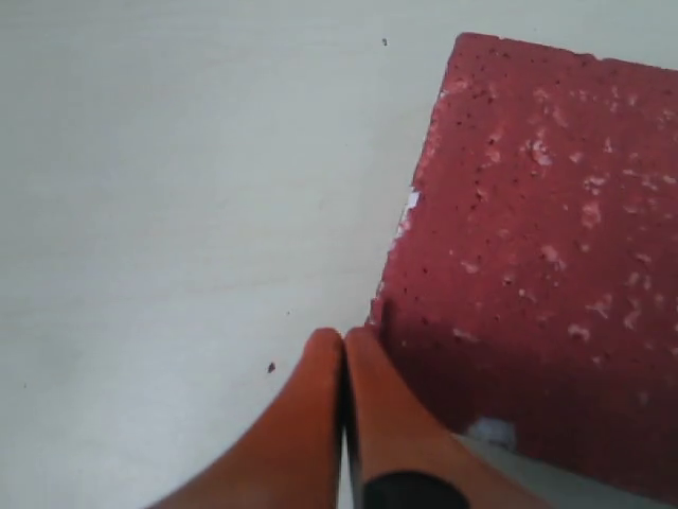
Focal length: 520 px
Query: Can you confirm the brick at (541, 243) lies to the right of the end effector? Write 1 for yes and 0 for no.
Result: 1
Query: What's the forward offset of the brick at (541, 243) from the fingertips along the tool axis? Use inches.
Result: 0.9
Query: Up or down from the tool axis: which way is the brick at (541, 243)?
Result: up
